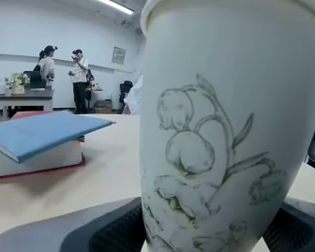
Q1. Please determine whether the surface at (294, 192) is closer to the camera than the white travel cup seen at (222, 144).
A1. No

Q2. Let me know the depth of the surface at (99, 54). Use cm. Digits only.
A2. 454.2

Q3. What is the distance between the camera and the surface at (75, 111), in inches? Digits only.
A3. 181.8

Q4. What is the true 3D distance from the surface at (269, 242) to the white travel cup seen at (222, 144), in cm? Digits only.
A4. 11.1

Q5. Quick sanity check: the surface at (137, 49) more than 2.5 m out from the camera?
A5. Yes

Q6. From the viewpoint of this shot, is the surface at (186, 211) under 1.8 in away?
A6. No

